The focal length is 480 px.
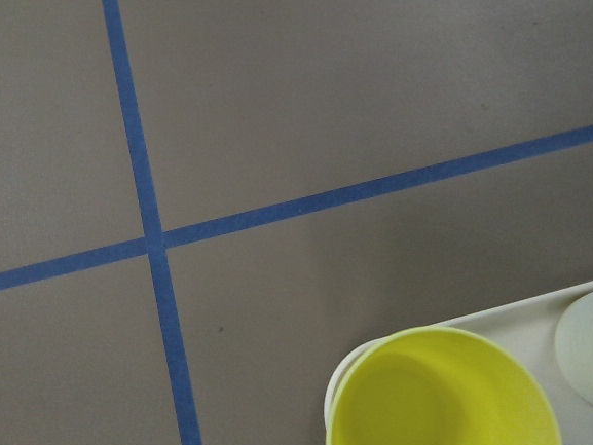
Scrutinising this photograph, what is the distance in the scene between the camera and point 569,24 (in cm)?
30.3

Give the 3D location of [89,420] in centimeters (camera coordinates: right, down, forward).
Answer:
(-10.4, 10.0, 23.9)

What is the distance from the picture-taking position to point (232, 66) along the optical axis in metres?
0.296

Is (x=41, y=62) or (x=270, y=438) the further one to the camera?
(x=41, y=62)

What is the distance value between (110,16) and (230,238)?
16.9 centimetres

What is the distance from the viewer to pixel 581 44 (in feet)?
0.978

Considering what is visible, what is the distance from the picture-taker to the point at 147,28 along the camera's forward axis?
30.4 centimetres

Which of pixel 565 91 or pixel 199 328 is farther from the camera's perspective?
pixel 565 91

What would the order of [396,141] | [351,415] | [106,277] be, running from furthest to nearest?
[396,141]
[106,277]
[351,415]

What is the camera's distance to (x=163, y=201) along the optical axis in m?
0.271

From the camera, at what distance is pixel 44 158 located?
279mm

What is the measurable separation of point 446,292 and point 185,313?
14.0 centimetres

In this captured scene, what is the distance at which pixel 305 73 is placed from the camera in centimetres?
29.4

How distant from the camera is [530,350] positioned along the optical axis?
0.804 ft

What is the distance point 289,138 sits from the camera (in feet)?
0.925

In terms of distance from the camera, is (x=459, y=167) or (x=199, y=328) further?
(x=459, y=167)

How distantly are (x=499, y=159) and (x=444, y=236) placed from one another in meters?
0.058

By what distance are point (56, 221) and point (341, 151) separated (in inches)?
6.59

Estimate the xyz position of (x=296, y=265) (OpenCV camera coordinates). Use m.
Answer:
(0.000, 0.024, 0.261)

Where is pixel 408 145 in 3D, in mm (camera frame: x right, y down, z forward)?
(65, -45, 280)

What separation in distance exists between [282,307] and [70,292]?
11.5 centimetres

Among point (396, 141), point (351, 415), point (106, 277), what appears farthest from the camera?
point (396, 141)

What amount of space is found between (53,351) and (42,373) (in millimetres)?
12
